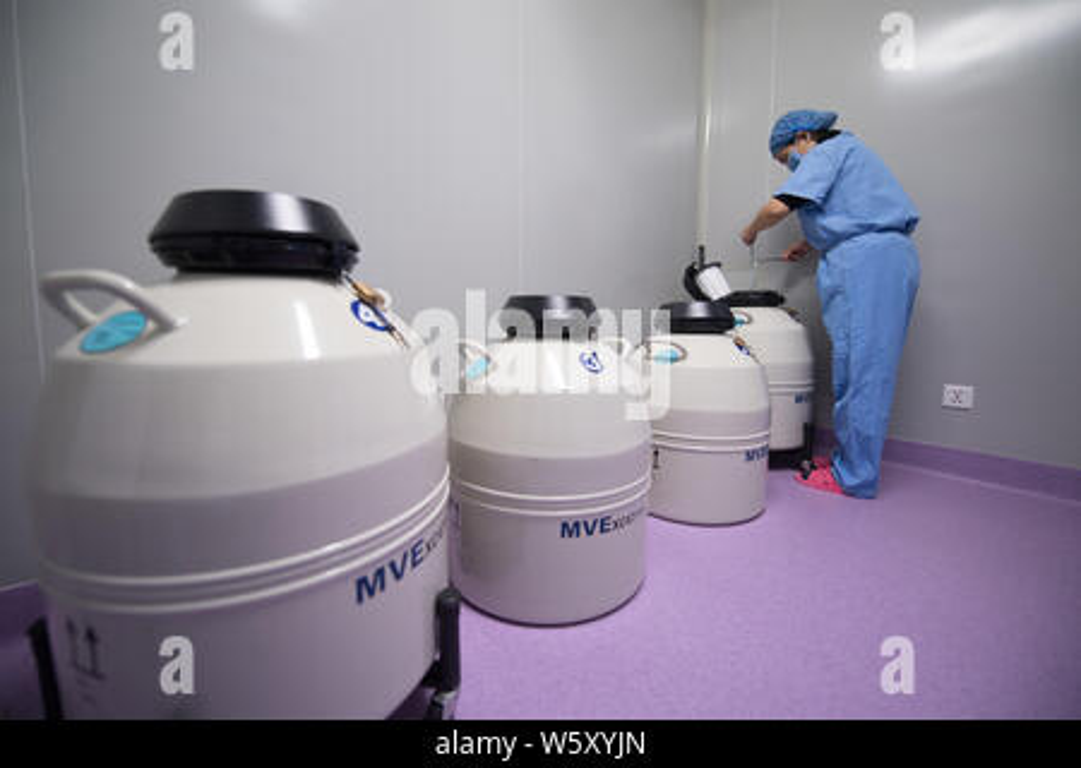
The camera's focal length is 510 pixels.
The picture puts the small white tank at column 241, row 481 at a depth of 0.61m.
The distance from the camera to the blue surgical cap is 1.84m.
Depth-wise, of pixel column 882, row 30 and the black tank lid at column 253, row 234, the nearer is the black tank lid at column 253, row 234.
Measured in 3D, the distance from the black tank lid at column 253, row 234 to the blue surgical cap at column 796, row 126 is 1.88m.
Comparing how far the blue scrub pant and pixel column 484, row 572 are from the camera, the nearer is pixel column 484, row 572.
Seen from the camera, pixel column 1026, row 301 lies at a depth of 1.77m.
The distance from the camera to pixel column 945, row 440 comes out to 1.94m.
